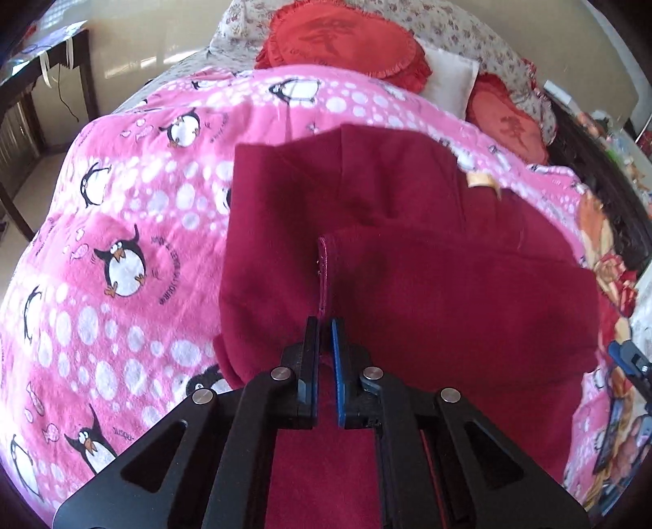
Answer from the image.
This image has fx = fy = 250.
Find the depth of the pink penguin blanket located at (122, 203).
I'd estimate 0.155 m.
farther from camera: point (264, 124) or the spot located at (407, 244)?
It would be point (264, 124).
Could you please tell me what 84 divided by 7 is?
84 divided by 7 is 12.
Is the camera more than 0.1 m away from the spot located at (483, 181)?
yes
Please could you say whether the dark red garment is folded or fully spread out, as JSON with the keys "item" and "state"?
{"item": "dark red garment", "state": "folded"}
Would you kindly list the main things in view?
There is a bed with a pink penguin blanket, a dark red garment, red and white pillows, some dark furniture and a black gripper.
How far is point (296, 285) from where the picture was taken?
I'd estimate 0.131 m.
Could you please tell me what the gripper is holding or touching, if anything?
Possibly touching the dark red fabric
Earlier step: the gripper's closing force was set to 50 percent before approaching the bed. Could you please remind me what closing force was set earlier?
50 percent
